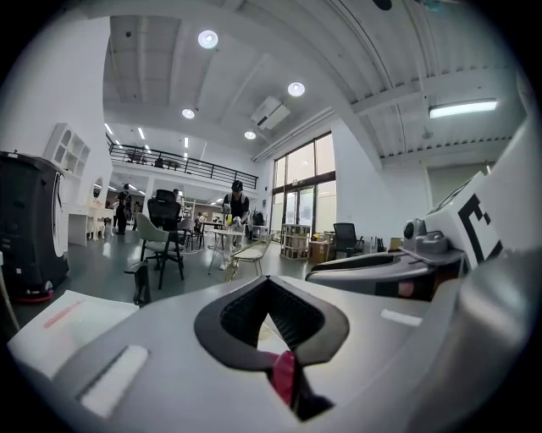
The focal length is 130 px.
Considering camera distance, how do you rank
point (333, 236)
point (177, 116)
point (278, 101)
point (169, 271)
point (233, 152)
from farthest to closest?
point (233, 152) → point (177, 116) → point (278, 101) → point (333, 236) → point (169, 271)

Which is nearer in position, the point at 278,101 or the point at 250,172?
the point at 278,101

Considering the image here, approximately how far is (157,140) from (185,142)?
1594mm

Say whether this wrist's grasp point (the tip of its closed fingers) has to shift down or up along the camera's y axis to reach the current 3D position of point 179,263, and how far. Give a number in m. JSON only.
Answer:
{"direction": "down", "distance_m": 0.533}

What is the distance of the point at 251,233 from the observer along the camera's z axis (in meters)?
5.76

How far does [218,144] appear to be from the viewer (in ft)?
18.46

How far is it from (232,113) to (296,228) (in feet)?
18.18

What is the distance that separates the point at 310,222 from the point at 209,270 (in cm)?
362.6

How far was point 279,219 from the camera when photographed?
5599 millimetres

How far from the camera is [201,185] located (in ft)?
16.78

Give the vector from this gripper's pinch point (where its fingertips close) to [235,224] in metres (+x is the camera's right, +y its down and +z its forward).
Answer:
(-0.434, 0.102, 1.663)

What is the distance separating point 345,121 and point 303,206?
11.561ft

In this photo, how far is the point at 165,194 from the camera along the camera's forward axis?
4.833ft

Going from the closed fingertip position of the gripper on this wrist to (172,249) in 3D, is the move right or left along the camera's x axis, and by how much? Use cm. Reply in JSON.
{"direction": "left", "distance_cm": 105.6}

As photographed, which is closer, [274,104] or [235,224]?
[235,224]

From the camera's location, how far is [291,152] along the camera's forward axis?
5522 mm

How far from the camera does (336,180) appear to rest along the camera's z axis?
335.9cm

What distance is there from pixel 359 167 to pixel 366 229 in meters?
1.61

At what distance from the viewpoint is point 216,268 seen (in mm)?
1908

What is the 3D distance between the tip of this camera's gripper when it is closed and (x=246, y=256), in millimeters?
1160

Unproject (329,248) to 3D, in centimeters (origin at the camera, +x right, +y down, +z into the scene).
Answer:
(152.7, 84.3, 285.6)

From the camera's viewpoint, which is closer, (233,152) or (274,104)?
(274,104)

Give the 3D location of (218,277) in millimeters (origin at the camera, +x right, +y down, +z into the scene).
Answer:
(-651, 876, 1570)

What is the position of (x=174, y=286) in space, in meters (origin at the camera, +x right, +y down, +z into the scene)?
(-1.007, 0.800, 1.109)

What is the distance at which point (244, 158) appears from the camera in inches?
261.71

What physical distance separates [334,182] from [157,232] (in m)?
4.46

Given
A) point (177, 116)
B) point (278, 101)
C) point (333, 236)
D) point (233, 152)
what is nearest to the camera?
point (333, 236)
